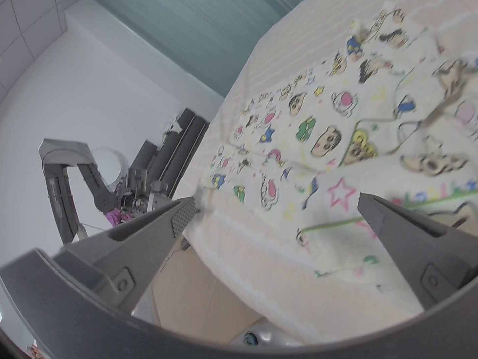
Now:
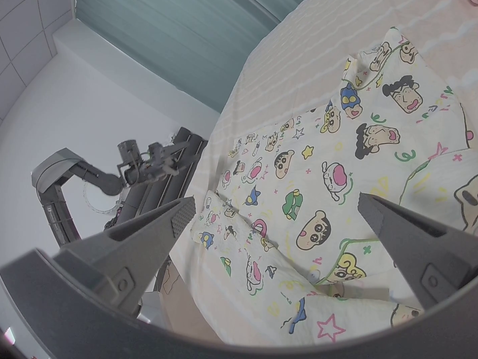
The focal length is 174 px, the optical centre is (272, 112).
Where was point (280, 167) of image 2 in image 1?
[293, 106]
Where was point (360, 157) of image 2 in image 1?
[363, 81]
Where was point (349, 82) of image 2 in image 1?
[354, 35]
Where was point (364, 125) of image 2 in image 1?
[365, 61]
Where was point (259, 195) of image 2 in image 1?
[273, 132]
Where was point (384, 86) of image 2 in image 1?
[381, 36]
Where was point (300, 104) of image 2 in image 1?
[311, 62]
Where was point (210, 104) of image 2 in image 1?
[215, 87]
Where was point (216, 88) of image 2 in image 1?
[222, 71]
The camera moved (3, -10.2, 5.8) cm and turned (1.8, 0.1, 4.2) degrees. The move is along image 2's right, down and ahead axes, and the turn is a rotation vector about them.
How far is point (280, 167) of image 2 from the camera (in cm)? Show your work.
Match in image 1: (293, 106)
Lens distortion: small
With the camera's turn undone = (293, 106) rotated by (-1.8, -0.1, -4.2) degrees = (292, 110)
Parallax in y = 110 - 167 = -57 px
Pixels from centre = 110 - 112 = -2 px
Depth = (focal length · move down - pixels from centre · move ahead) / parallax = (174 · (-10.2) - (-2) · 5.8) / (-57) = (-1774.8 - (-11.6)) / (-57) = -1763.2 / (-57) = 30.9 cm
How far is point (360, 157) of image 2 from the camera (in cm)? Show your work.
Match in image 1: (363, 81)
Lens distortion: too large to triangulate
Depth ≈ 18.9 cm
